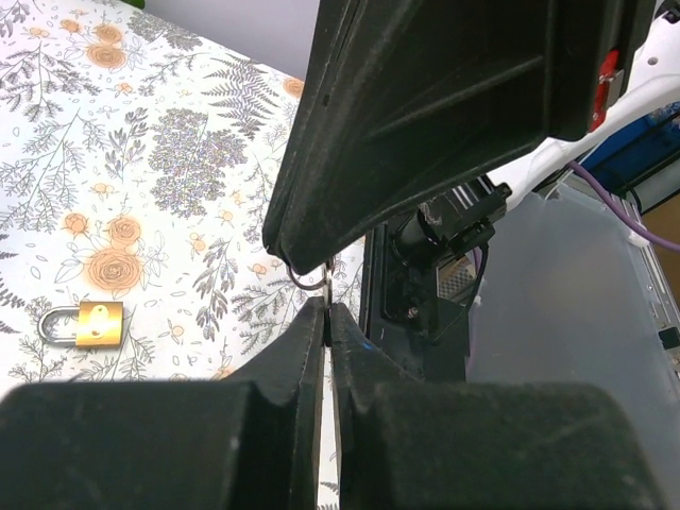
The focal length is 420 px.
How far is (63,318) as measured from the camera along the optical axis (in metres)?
0.324

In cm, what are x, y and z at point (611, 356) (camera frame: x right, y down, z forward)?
(38.8, 13.5, 57.1)

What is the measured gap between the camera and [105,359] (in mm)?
322

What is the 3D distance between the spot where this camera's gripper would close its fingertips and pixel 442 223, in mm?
277

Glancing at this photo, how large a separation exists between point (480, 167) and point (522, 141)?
0.014 m

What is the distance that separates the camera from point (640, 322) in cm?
64.1

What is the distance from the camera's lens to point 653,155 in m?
2.107

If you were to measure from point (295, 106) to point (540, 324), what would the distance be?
17.19 inches

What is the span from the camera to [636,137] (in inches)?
81.84

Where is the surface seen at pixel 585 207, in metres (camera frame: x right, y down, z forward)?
(0.462, -0.093, 0.751)

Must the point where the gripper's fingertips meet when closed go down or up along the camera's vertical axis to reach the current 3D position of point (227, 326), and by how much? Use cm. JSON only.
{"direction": "down", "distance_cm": 4.3}

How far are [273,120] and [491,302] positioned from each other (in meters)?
0.362

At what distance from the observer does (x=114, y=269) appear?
0.359 meters

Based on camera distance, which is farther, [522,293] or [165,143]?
[522,293]

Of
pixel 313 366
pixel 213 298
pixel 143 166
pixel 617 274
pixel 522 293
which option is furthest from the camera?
pixel 617 274

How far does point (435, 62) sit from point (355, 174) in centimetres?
3.3

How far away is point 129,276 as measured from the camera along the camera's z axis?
36.1 centimetres

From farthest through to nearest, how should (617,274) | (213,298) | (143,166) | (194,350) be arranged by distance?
(617,274) > (143,166) > (213,298) > (194,350)

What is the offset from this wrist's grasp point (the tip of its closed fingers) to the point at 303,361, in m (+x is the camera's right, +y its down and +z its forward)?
(-0.005, 0.004, -0.060)

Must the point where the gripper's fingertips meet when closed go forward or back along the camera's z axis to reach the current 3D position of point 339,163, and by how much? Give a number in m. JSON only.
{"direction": "back", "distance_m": 0.051}

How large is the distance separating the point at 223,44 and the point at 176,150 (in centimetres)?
23.8

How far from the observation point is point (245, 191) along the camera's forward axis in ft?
1.508

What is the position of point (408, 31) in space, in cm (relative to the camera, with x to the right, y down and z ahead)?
(1.7, -5.0, 9.2)

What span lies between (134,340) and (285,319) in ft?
0.436

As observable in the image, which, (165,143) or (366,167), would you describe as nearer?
(366,167)

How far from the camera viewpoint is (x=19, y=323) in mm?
310
